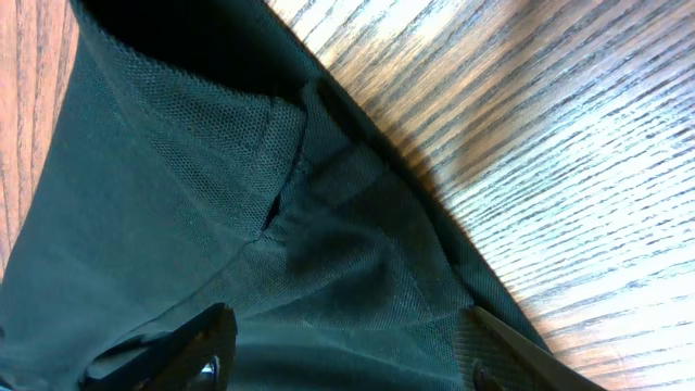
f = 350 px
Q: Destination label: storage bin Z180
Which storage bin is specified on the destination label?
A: The destination label specifies storage bin Z180.
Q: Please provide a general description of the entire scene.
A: A dark, rumpled piece of fabric with several folds lies across a surface with visible wood grain. Bright light falls on the right side of the surface, and two dark gripper fingers are visible along the bottom edge of the image.
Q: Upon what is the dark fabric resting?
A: The dark fabric is resting on a surface with a wood-grain appearance.
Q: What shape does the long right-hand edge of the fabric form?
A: It forms a nearly straight diagonal line that descends from the upper left towards the lower right.
Q: which one closer to camera, the point at (179, 212) or the point at (241, 111)? Return JSON.
A: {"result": "point at (241, 111)"}
Q: camera to the point at (217, 196) distance pls
Answer in cm. Return JSON.
A: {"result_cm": 12.2}
Q: Measure the straight-line distance from the point at (217, 196) to the point at (608, 156). Answer in cm. Return JSON.
A: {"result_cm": 11.8}
